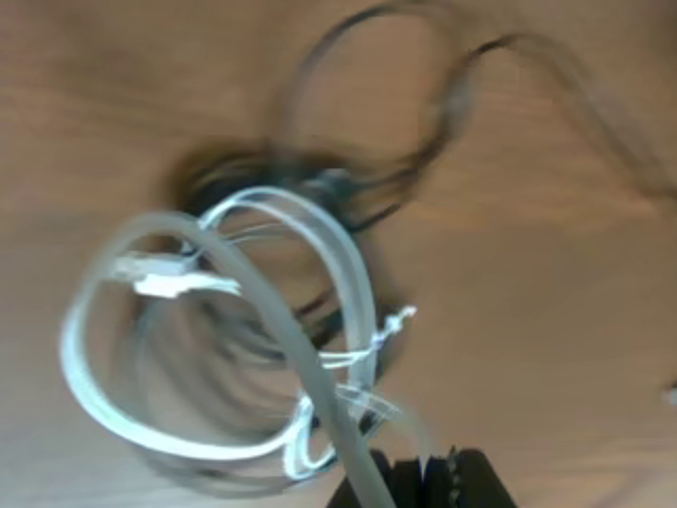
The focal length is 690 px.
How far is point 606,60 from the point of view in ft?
1.573

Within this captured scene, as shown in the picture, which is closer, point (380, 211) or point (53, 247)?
point (53, 247)

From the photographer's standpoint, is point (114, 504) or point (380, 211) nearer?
point (114, 504)

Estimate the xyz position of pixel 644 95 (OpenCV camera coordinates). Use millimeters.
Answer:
(231, -120, 491)

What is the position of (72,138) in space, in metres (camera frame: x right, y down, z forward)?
(-0.130, -0.058, 0.357)

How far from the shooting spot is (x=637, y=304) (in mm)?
484

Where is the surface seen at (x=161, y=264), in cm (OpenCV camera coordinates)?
(-9.1, 0.5, 37.0)

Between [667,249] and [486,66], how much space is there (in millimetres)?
202

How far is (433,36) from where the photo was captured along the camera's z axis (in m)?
0.430

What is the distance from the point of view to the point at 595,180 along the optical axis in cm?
47.3

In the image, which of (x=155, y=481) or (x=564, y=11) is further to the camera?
(x=564, y=11)

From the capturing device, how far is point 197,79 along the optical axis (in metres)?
0.378

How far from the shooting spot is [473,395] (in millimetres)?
433

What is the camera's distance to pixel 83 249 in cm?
35.8

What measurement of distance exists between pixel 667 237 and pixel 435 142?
0.209 meters

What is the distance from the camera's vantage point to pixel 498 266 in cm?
44.3

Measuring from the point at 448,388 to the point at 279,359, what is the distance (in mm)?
111

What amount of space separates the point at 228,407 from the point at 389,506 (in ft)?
1.032

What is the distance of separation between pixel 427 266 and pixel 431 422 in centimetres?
9.7

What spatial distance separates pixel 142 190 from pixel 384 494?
0.314 meters

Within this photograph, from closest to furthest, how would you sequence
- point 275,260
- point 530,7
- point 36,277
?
point 36,277
point 275,260
point 530,7

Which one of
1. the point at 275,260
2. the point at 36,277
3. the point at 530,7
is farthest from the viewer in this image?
the point at 530,7

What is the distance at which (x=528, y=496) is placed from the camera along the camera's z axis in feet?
1.464
